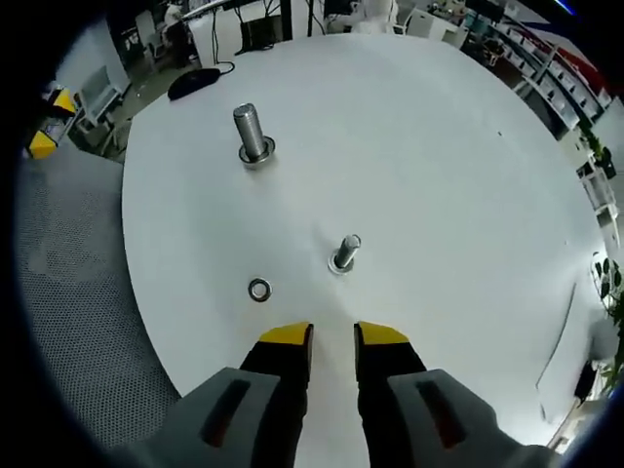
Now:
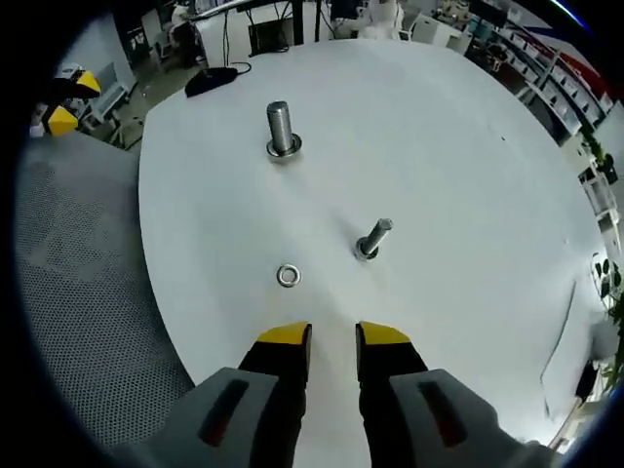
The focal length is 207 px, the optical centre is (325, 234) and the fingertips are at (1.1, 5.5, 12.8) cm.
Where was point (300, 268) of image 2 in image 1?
[271, 281]
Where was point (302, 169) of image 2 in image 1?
[277, 174]
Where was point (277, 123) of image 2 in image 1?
[246, 127]
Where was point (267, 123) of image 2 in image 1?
[236, 128]
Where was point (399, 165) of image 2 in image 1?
[384, 164]
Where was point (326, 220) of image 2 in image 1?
[299, 230]
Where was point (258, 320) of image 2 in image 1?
[236, 333]
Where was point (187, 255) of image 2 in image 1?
[165, 266]
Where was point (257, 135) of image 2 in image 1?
[232, 139]
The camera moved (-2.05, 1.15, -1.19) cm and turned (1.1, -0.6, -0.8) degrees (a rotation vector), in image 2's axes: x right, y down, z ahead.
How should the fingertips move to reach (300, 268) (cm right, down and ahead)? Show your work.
In image 1: (271, 281)
Lens distortion: small
Corrected for the turn = (271, 281) rotated by (-1.1, 0.6, 0.8) degrees = (272, 284)
Parallax in x = 272 - 300 = -28 px
Pixels from centre = 272 - 325 = -53 px
Depth = (focal length × move right - pixels from centre × move ahead) / parallax = (207 × (-2.05) - (-53) × (-1.19)) / (-28) = (-424.35 - 63.07) / (-28) = -487.42 / (-28) = 17.4 cm
Right of the camera = (x - centre x) × depth / focal length = (300 - 325) × 17.4 / 207 = -2.1 cm
Down from the camera = (y - centre y) × depth / focal length = (268 - 234) × 17.4 / 207 = 2.9 cm
From the fingertips = (right, down, depth) - fingertips = (-2.1, 2.9, 17.4) - (1.1, 5.5, 12.8) = (-3.2, -2.6, 4.6) cm
Would the fingertips close on that exact spot? no
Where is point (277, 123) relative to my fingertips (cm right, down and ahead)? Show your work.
In image 1: (246, 127)
Lens distortion: too large to triangulate
Estimated depth ≈ 16.0 cm
Right of the camera ≈ -4.3 cm
Down from the camera ≈ -9.8 cm
From the fingertips = (right, down, depth) - fingertips = (-4.3, -9.8, 16.0) - (1.1, 5.5, 12.8) = (-5.4, -15.3, 3.2) cm
Would the fingertips close on that exact spot? no
